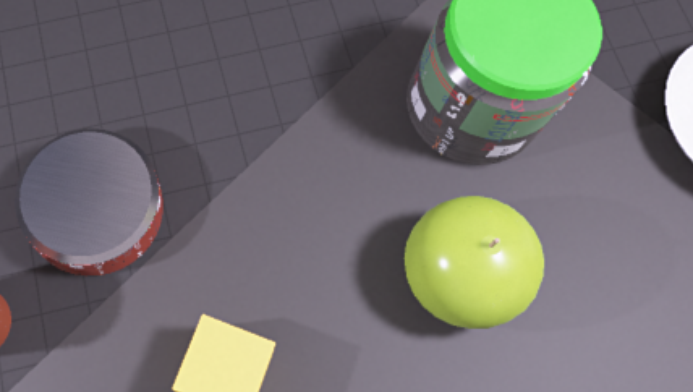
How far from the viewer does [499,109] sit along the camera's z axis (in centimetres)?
42.9

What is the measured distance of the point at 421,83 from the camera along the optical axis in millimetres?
470

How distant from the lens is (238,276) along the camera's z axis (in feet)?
1.51

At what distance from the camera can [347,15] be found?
53.3 centimetres

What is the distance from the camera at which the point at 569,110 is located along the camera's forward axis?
0.53 meters

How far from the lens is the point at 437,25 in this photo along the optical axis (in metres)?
0.44

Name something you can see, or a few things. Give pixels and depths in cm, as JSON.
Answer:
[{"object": "can", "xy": [89, 201], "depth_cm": 42.9}, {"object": "cube", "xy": [224, 368], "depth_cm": 40.2}]

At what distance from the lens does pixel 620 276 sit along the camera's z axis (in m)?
0.49
